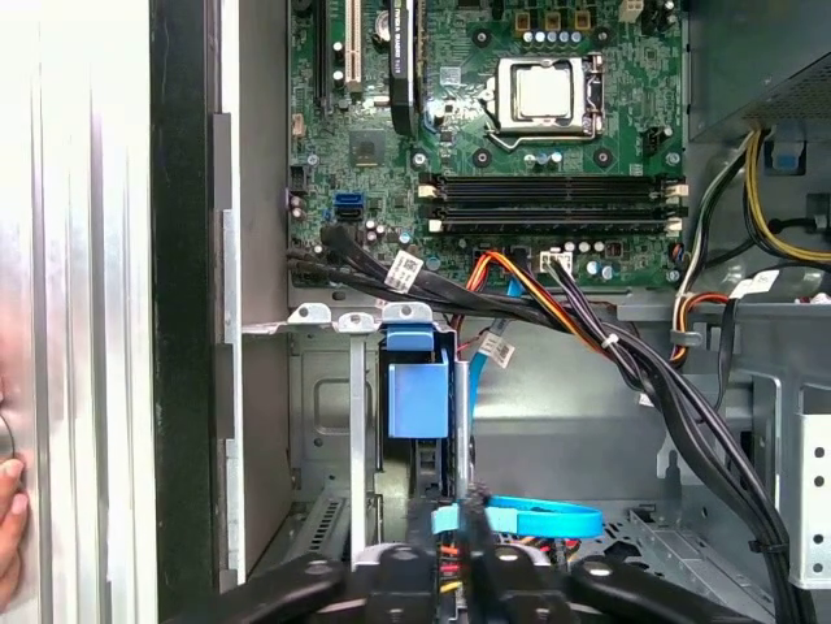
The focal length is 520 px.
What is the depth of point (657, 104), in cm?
31.7
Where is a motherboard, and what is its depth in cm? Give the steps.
Position in the image: (462, 129)
Edges: (291, 144), (682, 144)
Apparent size = 682 - 291 = 391 px
Real size ~ 24.3 cm
Distance from the camera = focal length * real size / apparent size = 520 * 24.3 / 391 = 32.3 cm
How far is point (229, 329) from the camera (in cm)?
17.0
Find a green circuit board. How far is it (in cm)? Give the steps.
Position in the image: (642, 81)
Edges: (293, 142), (682, 144)
Apparent size = sqrt((682 - 293)**2 + (144 - 142)**2) = 389 px
Real size ~ 24.2 cm
Distance from the camera = focal length * real size / apparent size = 520 * 24.2 / 389 = 32.3 cm
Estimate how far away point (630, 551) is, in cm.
28.8
